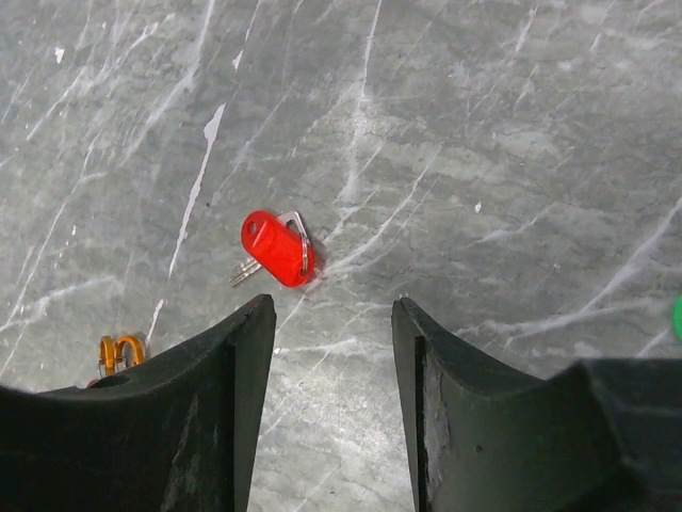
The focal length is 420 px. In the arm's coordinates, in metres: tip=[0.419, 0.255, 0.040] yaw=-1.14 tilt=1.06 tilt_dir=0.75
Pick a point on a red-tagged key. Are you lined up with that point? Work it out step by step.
Red-tagged key: pixel (275, 245)
Spot straight below the gripper: (376, 299)
Error right in the picture ≈ -0.047 m
Error up in the picture ≈ 0.024 m
Picture right, in the arm's axes = (cos(yaw), sin(yaw)) = (cos(-1.14), sin(-1.14)) = (0.418, -0.909)
Picture up, in the arm's axes = (-sin(yaw), cos(yaw)) = (0.909, 0.418)
Move = error right × picture right + error up × picture up = -0.047 × (0.418, -0.909) + 0.024 × (0.909, 0.418) = (0.002, 0.053) m
New position = tip + move = (0.419, 0.255) + (0.002, 0.053) = (0.421, 0.308) m
Length of the move = √(0.002² + 0.053²) = 0.053 m
Lined up (within 0.02 m)? 0.053 ≥ 0.02, so no
